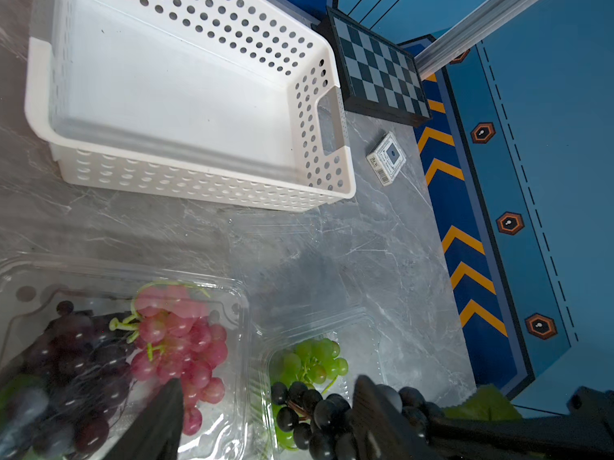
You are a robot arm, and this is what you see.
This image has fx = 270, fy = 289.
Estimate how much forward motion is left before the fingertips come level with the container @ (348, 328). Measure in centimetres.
Close to 22.2 cm.

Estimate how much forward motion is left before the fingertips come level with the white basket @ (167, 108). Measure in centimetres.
Close to 25.9 cm.

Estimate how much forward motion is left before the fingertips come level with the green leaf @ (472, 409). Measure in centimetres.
Close to 4.6 cm.

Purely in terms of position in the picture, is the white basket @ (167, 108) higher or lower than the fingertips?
The white basket @ (167, 108) is higher in the picture.

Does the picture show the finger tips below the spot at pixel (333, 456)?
Nope.

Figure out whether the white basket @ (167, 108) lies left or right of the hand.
That's left.

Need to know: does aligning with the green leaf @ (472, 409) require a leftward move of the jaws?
Nope

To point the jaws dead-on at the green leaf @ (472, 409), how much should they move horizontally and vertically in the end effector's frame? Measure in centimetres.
The gripper should go 12.9 cm to the right and 8.2 cm down.

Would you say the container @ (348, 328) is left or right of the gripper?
Looks like right.

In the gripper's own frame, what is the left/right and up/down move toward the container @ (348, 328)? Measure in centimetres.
The sideways and vertical offset from the gripper's axis to the container @ (348, 328) is 10.8 cm to the right and 18.8 cm down.

